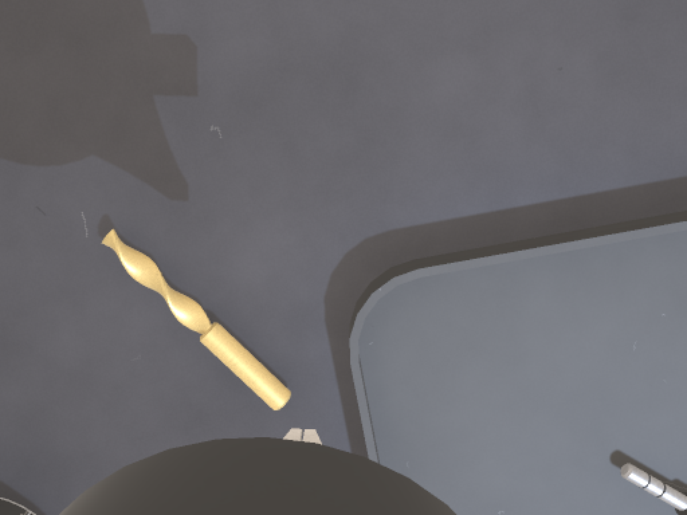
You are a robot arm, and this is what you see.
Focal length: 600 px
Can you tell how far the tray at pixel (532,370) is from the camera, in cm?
23.8 cm
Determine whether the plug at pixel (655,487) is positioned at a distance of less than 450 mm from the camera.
yes
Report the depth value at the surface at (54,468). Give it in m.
0.252 m
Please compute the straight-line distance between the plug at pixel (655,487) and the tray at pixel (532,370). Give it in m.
0.068 m
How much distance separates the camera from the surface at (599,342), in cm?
23.6 cm
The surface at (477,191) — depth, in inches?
9.0 in
